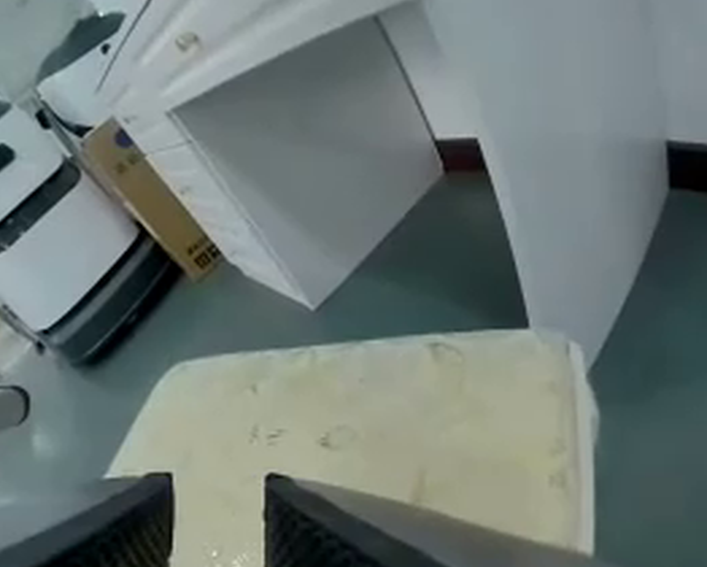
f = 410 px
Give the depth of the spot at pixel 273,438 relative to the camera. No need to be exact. 262 millimetres.
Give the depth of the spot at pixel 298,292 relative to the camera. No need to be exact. 1006 millimetres.
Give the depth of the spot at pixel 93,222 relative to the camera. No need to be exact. 1287 millimetres.
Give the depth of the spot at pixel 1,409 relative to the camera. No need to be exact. 181 millimetres.
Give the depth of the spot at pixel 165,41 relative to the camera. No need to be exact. 462 millimetres.
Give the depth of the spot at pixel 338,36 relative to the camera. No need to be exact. 899 millimetres.
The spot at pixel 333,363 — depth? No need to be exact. 294 millimetres.
